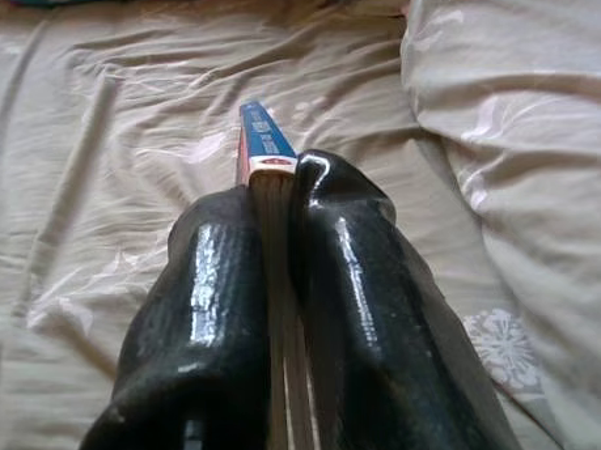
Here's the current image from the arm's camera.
Can you tell how far the surface at (496,348) is from the camera (metres)? Reply in plain English. 0.36 m from the camera.
How far back from the lens is the surface at (85,373) (metres)? Reply in plain English. The camera is 0.39 m from the surface at (85,373).
Let me know the depth of the surface at (63,128). I need it in metres. Reply in plain English. 0.65 m, roughly.
